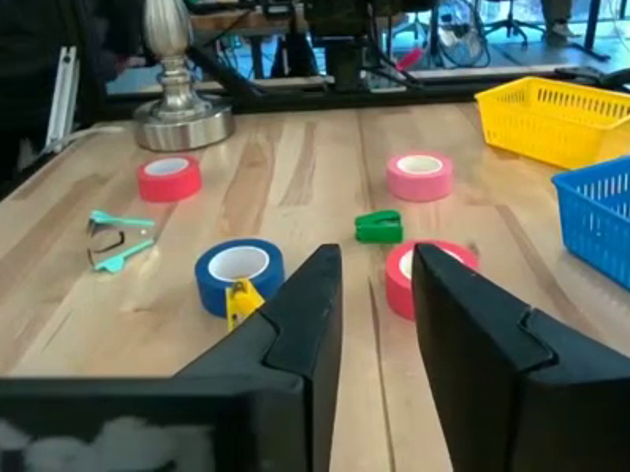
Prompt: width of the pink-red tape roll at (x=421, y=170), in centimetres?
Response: 6.1 centimetres.

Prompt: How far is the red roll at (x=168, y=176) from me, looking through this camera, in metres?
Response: 0.494 metres.

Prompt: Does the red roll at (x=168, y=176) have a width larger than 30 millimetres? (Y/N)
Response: Y.

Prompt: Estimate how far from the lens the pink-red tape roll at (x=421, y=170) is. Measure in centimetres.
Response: 49.2 centimetres.

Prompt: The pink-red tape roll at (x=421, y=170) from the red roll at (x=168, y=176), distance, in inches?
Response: 9.5 inches.

